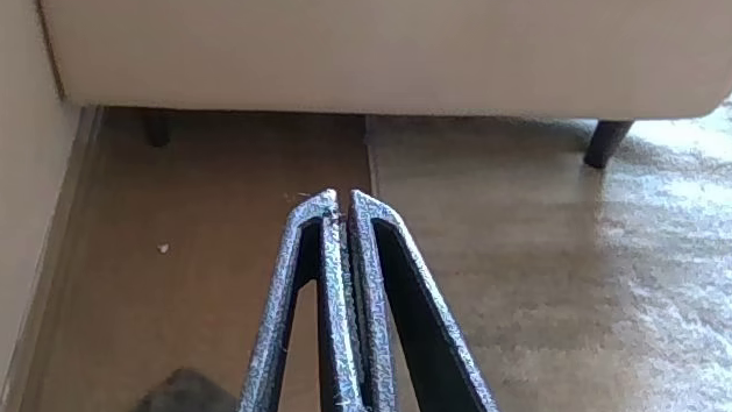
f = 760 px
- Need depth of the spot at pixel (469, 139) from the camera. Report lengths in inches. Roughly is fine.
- 47 in
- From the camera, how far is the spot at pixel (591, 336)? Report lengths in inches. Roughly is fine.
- 38 in
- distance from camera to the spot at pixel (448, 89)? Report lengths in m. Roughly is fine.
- 0.97 m
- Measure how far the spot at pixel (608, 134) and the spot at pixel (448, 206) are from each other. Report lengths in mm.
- 259 mm
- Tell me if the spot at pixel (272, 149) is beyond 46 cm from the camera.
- Yes
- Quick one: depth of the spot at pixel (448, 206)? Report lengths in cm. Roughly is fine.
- 108 cm
